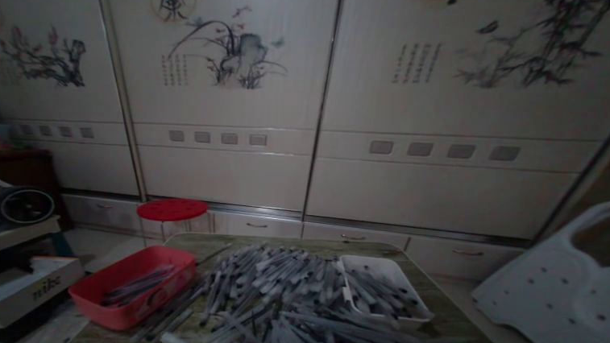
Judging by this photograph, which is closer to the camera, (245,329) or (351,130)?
(245,329)

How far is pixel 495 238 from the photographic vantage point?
132.4cm

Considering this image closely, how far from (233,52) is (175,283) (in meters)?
1.207

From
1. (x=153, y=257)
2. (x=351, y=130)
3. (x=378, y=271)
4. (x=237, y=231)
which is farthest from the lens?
(x=237, y=231)

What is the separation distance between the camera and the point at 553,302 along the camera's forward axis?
3.219 feet

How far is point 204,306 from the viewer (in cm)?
40.0

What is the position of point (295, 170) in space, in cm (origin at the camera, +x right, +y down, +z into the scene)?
(-5.5, -0.3, 128.8)

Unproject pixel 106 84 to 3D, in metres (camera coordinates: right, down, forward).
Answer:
(-0.999, -0.576, 1.277)

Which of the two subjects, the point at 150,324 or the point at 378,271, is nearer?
the point at 150,324

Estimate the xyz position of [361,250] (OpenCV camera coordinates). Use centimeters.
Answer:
(16.0, 30.2, 73.6)

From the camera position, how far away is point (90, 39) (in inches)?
47.14

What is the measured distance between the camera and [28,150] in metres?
1.258

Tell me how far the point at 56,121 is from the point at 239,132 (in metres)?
1.109

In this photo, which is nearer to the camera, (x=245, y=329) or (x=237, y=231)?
(x=245, y=329)

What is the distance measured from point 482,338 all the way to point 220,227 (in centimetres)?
125.5

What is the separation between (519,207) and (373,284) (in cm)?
110.7

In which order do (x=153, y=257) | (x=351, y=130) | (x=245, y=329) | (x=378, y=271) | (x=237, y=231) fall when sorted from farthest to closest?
(x=237, y=231), (x=351, y=130), (x=378, y=271), (x=153, y=257), (x=245, y=329)

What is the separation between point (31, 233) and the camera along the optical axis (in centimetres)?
86.5

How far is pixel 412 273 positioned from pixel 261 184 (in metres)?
0.901

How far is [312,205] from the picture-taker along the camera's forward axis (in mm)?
1321

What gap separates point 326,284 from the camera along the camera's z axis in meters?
0.475

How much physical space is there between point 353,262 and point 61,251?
1.464 meters

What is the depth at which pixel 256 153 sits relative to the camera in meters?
1.300
